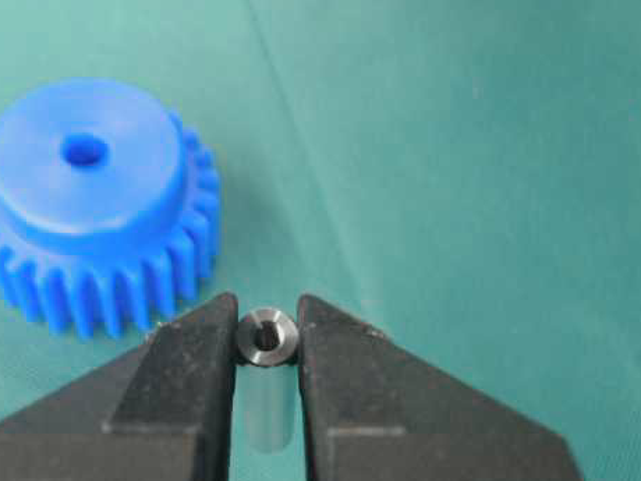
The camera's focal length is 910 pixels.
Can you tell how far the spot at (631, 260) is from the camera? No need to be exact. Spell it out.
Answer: thirty-two centimetres
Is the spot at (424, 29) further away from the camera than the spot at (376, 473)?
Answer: yes
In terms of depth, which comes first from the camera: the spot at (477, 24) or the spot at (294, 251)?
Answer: the spot at (294, 251)
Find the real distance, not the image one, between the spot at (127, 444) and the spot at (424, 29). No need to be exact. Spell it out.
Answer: thirty-one centimetres
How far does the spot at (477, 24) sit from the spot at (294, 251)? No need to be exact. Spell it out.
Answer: fourteen centimetres
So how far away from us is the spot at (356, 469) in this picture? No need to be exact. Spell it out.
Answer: nine centimetres
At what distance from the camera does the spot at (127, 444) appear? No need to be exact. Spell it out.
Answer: nine centimetres
